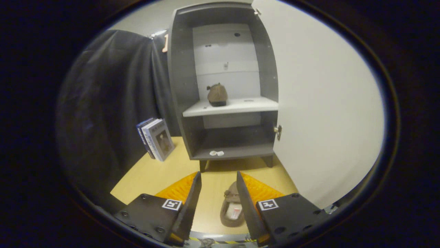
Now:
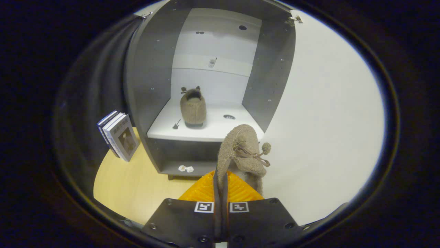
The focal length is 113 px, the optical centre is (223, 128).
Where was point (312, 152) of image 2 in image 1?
[314, 90]
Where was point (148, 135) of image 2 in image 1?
[184, 114]
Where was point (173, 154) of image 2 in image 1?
[206, 144]
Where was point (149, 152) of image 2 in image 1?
[182, 130]
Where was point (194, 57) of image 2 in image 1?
[210, 65]
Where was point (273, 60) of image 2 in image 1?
[266, 50]
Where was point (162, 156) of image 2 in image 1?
[195, 143]
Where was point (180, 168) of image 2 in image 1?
[211, 153]
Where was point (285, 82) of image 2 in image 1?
[277, 59]
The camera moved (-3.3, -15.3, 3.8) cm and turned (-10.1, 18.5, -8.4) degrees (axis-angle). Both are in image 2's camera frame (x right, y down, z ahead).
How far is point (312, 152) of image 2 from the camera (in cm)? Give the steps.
Match in image 1: (314, 90)
Lens distortion: too large to triangulate
Estimated depth ≈ 16.7 cm
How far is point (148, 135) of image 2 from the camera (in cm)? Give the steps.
Match in image 1: (184, 114)
Lens distortion: too large to triangulate
Estimated depth ≈ 23.1 cm
